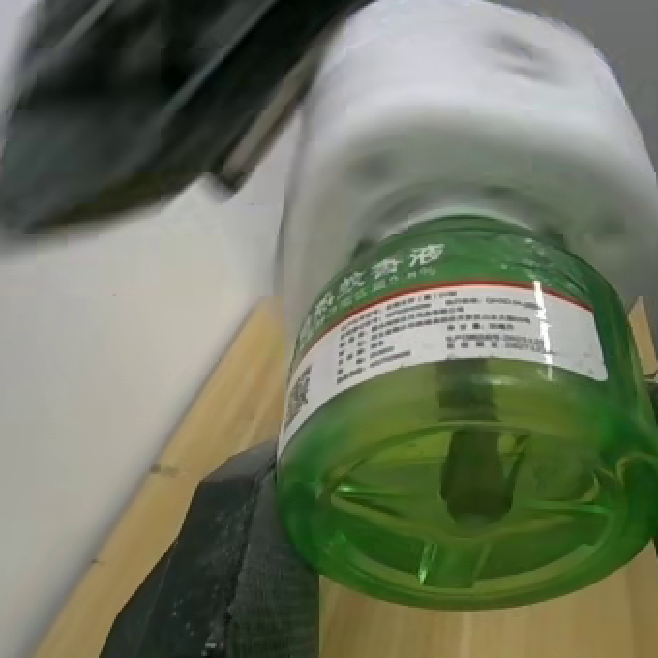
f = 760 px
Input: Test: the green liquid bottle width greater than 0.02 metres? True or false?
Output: true
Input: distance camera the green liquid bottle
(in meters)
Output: approx. 0.071 metres
